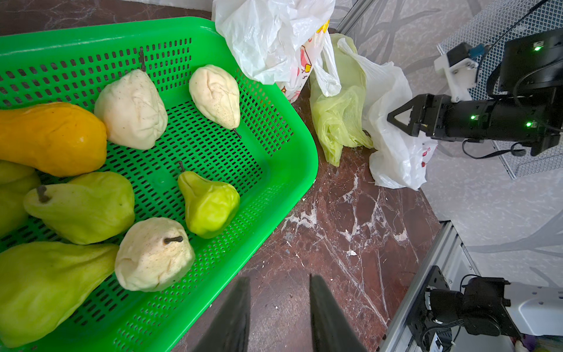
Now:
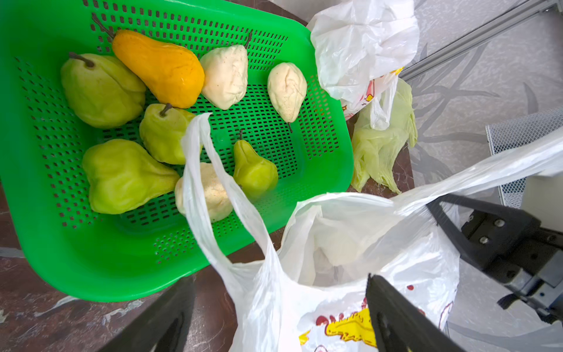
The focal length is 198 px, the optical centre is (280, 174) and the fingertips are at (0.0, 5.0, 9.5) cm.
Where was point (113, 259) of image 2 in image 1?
out of view
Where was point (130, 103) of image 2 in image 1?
[11, 198]
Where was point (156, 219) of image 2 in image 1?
[113, 306]
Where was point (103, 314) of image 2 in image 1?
out of view
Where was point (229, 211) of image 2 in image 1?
[189, 262]
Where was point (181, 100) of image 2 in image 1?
[82, 164]
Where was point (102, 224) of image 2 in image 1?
[42, 348]
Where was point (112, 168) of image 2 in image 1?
[4, 294]
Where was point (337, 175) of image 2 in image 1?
[304, 163]
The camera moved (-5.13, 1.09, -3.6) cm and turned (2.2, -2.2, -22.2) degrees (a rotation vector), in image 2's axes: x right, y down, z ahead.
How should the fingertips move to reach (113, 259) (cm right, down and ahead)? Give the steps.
In image 1: out of view, so can't triangulate
Depth by eye ≈ 17.5 cm
Right of the camera ≈ -14.8 cm
Down from the camera ≈ 7.0 cm
Offset = (right, down, depth) - fingertips = (-14.8, 7.0, 17.5) - (0.0, 5.0, 9.5) = (-14.8, 2.0, 8.0) cm
Between the fingers? no
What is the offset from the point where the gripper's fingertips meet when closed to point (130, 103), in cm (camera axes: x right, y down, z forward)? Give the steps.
In image 1: (11, 198)
Lens distortion: small
With the camera's turn undone = (11, 198) rotated by (-2.2, 2.2, 22.2) degrees = (41, 107)
Parallax in x = 41 - 130 = -89 px
Pixels from centre = 41 - 280 = -239 px
Depth = (focal length × move right - pixels from centre × move ahead) / parallax = (198 × (-5.13) - (-239) × (-3.6)) / (-89) = (-1015.74 - 860.4) / (-89) = -1876.14 / (-89) = 21.1 cm
Right of the camera ≈ -16.1 cm
Down from the camera ≈ -7.2 cm
Offset = (right, down, depth) - fingertips = (-16.1, -7.2, 21.1) - (0.0, 5.0, 9.5) = (-16.1, -12.2, 11.6) cm
Between the fingers? no
